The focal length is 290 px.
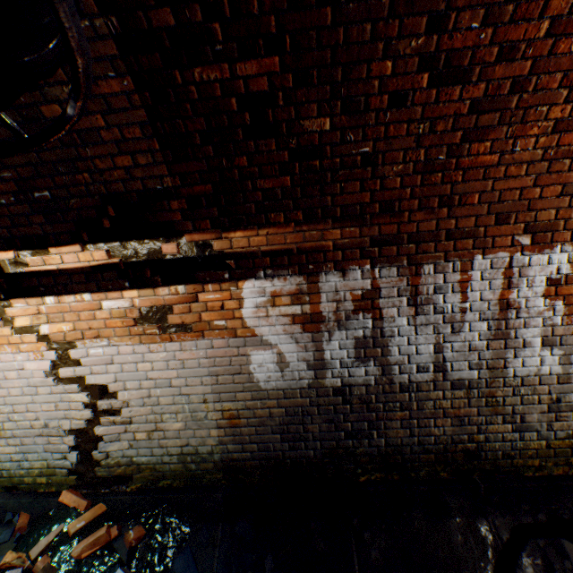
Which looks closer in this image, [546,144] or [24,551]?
[546,144]

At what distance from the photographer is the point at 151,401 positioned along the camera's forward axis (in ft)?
9.41

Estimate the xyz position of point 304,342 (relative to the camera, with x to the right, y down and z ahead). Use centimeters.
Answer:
(17, 52, 268)

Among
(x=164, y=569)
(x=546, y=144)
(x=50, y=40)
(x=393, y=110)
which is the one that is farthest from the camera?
(x=164, y=569)

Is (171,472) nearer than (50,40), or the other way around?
(50,40)

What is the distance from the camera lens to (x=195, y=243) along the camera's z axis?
250 cm

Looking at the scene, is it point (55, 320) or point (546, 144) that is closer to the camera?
point (546, 144)

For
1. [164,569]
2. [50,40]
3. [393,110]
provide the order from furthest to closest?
[164,569]
[393,110]
[50,40]

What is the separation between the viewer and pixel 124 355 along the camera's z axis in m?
2.80

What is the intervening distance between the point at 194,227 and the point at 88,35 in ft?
4.23

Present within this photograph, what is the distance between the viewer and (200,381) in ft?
9.20

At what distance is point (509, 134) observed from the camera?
2061 mm

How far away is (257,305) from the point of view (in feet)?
8.66

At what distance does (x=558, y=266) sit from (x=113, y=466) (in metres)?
4.63

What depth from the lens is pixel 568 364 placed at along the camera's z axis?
2586mm

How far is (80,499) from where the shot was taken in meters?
2.92

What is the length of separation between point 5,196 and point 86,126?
1.03m

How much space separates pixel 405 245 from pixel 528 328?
4.44 feet

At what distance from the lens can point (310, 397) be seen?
2770 millimetres

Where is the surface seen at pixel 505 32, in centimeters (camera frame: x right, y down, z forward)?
(128, -148, 168)

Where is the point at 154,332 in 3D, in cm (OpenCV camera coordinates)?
(-125, 43, 270)

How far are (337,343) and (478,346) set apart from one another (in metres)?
1.27

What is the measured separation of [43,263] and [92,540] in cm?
261
